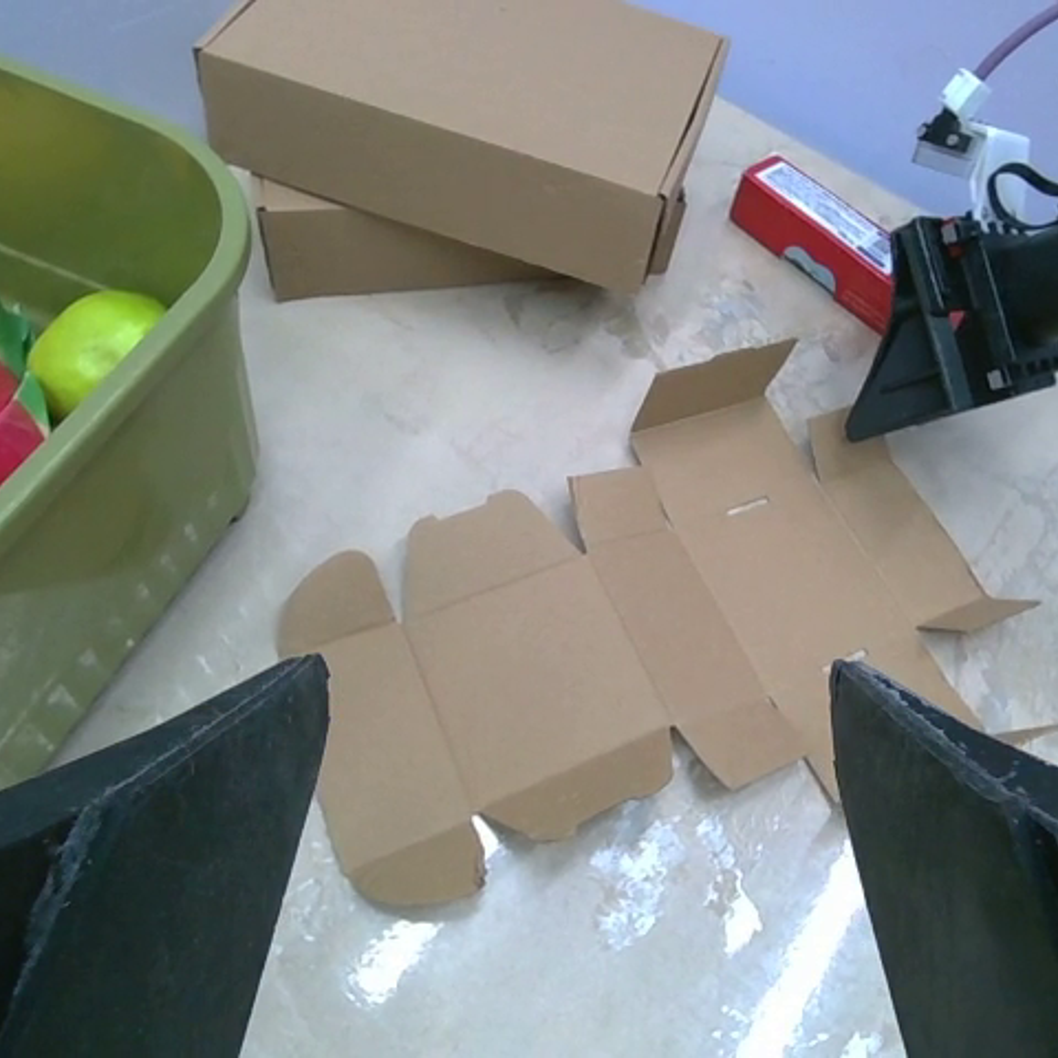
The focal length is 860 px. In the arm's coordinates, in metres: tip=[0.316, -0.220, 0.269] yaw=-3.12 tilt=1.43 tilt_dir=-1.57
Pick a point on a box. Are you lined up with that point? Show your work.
Box: at (527, 693)
Spot straight below the gripper: (508, 930)
Error right in the image ≈ 0.003 m
Error up in the image ≈ 0.107 m
Image right, in the arm's axes = (cos(yaw), sin(yaw)) = (cos(-3.12), sin(-3.12)) = (-1.000, -0.022)
Image up, in the arm's axes = (-sin(yaw), cos(yaw)) = (0.022, -1.000)
Move = error right × image right + error up × image up = 0.003 × (-1.000, -0.022) + 0.107 × (0.022, -1.000) = (-0.001, -0.107) m
Target = tip + move = (0.316, -0.220) + (-0.001, -0.107) = (0.315, -0.327) m
Distance to move = √((-0.001)² + (-0.107)²) = 0.107 m
Lined up (within 0.02 m)? 0.107 ≥ 0.02, so no
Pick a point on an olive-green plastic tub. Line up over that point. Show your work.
Olive-green plastic tub: at (47, 192)
Spot straight below the gripper: (508, 930)
Error right in the image ≈ -0.234 m
Error up in the image ≈ 0.286 m
Image right, in the arm's axes = (cos(yaw), sin(yaw)) = (cos(-3.12), sin(-3.12)) = (-1.000, -0.022)
Image up, in the arm's axes = (-sin(yaw), cos(yaw)) = (0.022, -1.000)
Move = error right × image right + error up × image up = -0.234 × (-1.000, -0.022) + 0.286 × (0.022, -1.000) = (0.240, -0.281) m
Target = tip + move = (0.316, -0.220) + (0.240, -0.281) = (0.556, -0.501) m
Distance to move = √(0.240² + (-0.281)²) = 0.370 m
Lined up to begin with (within 0.02 m)? 0.370 ≥ 0.02, so no
